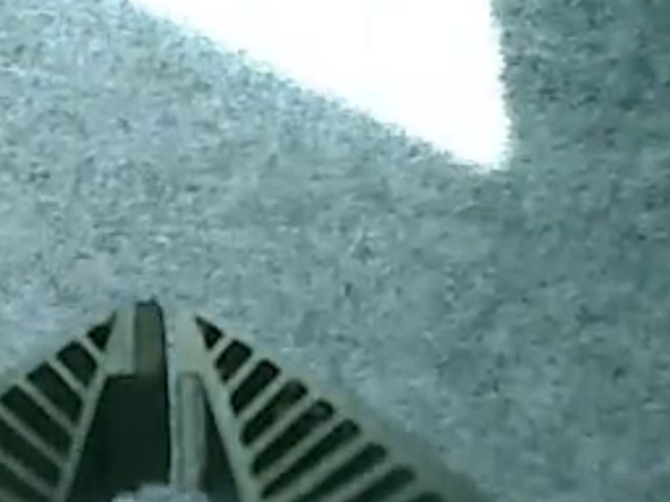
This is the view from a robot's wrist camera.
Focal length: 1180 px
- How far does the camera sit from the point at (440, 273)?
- The depth is 23.7 cm.
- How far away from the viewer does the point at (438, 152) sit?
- It's about 22.7 cm away.
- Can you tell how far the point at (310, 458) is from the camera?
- 10.5 cm from the camera.
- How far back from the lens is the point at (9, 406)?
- About 11.3 cm.
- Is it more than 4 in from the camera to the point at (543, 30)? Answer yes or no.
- yes
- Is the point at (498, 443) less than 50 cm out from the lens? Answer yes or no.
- yes
